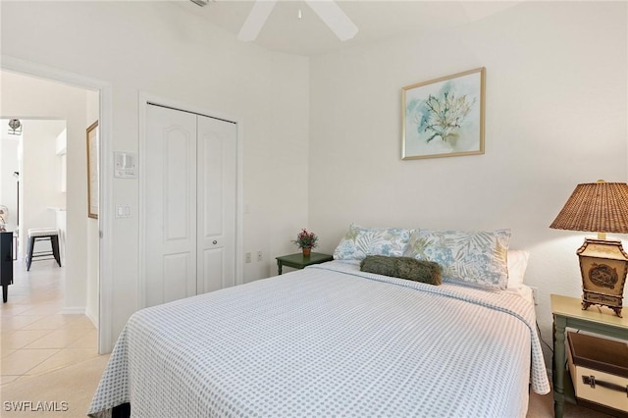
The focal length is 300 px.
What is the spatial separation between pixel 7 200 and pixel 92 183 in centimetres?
596

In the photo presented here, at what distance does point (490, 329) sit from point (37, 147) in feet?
25.4

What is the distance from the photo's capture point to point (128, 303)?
2443 millimetres

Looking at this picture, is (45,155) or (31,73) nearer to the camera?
(31,73)

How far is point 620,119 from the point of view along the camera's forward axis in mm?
1965

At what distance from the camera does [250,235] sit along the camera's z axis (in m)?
3.38

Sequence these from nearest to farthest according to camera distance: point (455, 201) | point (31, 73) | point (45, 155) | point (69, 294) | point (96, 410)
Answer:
point (96, 410)
point (31, 73)
point (455, 201)
point (69, 294)
point (45, 155)

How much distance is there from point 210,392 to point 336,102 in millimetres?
3145

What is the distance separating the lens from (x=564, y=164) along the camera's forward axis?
2.14m

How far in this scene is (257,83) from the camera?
133 inches

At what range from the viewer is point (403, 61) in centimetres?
293

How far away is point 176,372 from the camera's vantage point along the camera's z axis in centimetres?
110

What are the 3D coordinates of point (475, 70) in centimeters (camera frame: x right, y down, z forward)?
(134, -115, 250)

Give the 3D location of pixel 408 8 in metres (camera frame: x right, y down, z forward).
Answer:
(0.78, -1.66, 2.49)

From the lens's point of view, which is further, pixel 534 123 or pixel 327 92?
pixel 327 92

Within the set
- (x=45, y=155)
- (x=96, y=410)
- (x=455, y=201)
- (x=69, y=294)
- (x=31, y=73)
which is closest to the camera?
(x=96, y=410)

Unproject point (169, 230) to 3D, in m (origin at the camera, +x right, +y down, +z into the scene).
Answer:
(-1.30, 0.19, 2.71)

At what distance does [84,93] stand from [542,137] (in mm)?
4327

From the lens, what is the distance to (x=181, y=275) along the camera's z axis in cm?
280

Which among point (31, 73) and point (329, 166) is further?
point (329, 166)

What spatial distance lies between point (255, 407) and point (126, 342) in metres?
1.03

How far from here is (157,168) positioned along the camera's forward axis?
2605 mm

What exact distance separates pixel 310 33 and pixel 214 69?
1031 millimetres
